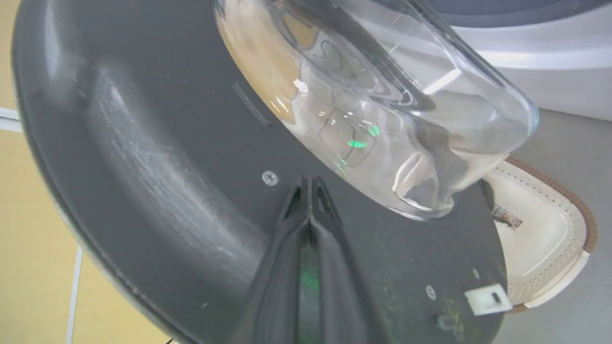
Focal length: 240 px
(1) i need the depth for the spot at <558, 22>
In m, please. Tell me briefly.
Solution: The estimated depth of the spot at <558, 22> from the camera is 0.232 m.
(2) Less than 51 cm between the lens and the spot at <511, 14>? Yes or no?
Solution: yes
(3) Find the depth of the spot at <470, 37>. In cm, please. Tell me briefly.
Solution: Measured from the camera, the spot at <470, 37> is 31.4 cm away.
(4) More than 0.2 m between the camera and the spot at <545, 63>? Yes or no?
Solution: yes
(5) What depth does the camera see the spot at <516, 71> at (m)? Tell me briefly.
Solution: The range from the camera to the spot at <516, 71> is 0.334 m.
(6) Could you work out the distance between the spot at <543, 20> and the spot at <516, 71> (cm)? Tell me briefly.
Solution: Straight-line distance, the spot at <543, 20> to the spot at <516, 71>: 11.0 cm.
